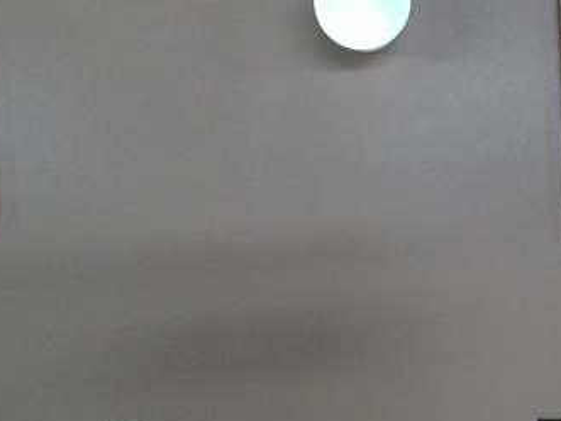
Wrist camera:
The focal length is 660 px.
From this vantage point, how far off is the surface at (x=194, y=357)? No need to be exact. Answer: 0.64 meters
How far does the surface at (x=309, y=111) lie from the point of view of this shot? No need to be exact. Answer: 0.60 meters
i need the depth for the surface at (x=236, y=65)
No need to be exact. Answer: 0.61 meters
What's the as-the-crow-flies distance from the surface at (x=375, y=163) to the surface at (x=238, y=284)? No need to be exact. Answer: 0.17 meters
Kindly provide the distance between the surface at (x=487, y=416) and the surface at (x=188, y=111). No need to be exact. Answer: 0.40 meters
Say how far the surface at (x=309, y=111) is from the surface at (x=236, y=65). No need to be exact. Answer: 0.08 meters
